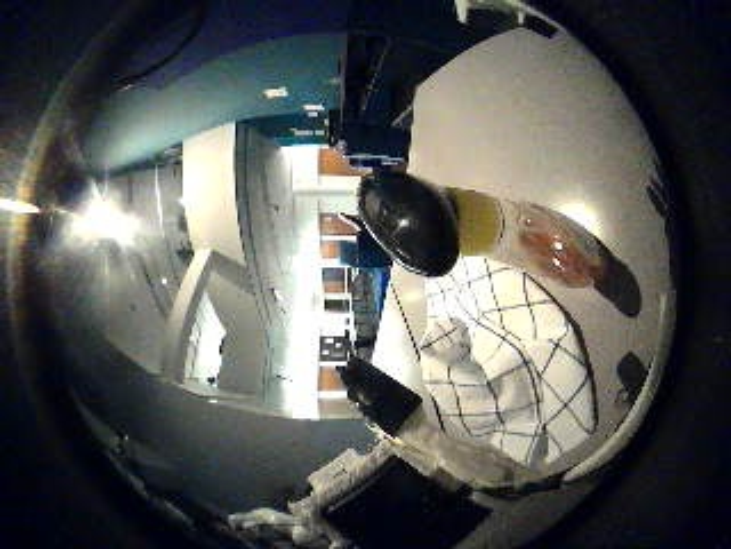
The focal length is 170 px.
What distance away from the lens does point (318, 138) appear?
3.355m

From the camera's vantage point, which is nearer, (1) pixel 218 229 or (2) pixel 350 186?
(1) pixel 218 229

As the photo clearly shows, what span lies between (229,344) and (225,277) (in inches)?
67.72

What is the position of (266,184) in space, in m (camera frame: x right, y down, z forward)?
(-2.219, -1.969, 3.345)

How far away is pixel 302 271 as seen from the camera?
18.016 feet

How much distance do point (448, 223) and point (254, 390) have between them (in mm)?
4441

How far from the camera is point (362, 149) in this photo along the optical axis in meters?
2.083

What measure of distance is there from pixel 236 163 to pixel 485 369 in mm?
3762

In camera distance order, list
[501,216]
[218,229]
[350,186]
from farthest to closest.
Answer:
1. [350,186]
2. [218,229]
3. [501,216]

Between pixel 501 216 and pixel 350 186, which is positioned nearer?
pixel 501 216

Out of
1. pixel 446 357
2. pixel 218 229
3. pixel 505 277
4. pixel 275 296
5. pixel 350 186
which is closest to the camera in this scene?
pixel 505 277

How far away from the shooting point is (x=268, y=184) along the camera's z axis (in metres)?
3.429

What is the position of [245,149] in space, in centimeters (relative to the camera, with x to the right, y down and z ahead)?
(-222.9, -228.2, 239.9)

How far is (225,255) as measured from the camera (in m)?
2.802

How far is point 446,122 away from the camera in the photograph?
0.314 m

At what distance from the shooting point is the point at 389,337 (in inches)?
32.77

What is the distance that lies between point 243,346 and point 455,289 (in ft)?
15.132

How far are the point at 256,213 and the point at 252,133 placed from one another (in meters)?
1.713

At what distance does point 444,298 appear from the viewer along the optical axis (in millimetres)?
378

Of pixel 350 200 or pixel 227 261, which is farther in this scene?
pixel 350 200

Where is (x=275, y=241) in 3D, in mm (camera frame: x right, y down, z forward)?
(-2212, -727, 4004)

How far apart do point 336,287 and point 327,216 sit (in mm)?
2433

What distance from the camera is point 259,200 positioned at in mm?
3179
